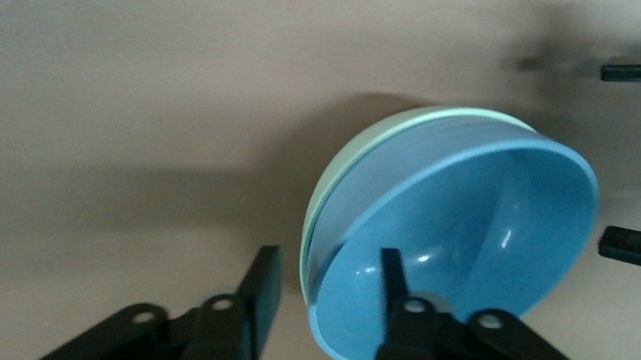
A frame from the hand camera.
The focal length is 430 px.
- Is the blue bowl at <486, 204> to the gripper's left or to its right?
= right
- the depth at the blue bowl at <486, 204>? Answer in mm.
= 228
